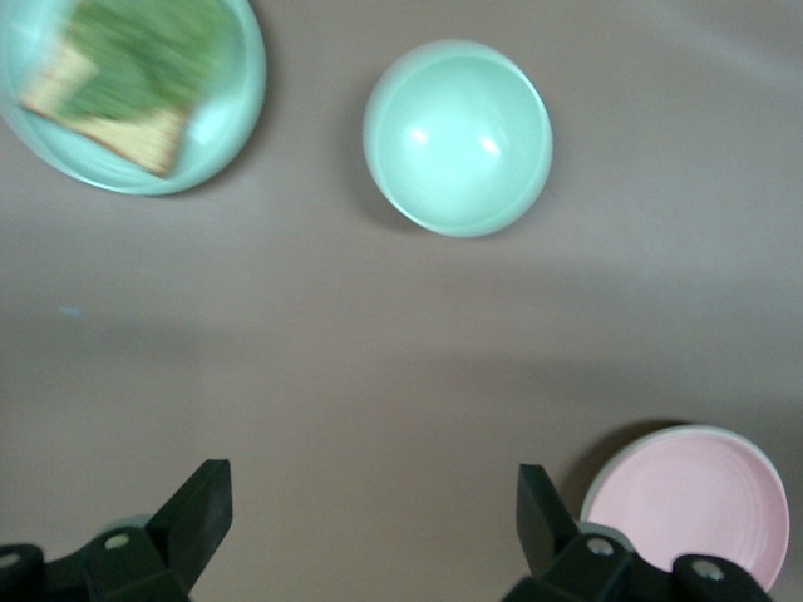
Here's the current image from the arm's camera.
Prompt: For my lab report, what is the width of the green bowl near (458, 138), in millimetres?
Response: 164 millimetres

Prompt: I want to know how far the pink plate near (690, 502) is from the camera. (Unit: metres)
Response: 0.46 metres

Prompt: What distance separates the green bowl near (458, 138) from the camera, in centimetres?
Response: 40 centimetres

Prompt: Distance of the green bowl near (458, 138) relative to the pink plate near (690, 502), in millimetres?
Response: 401 millimetres

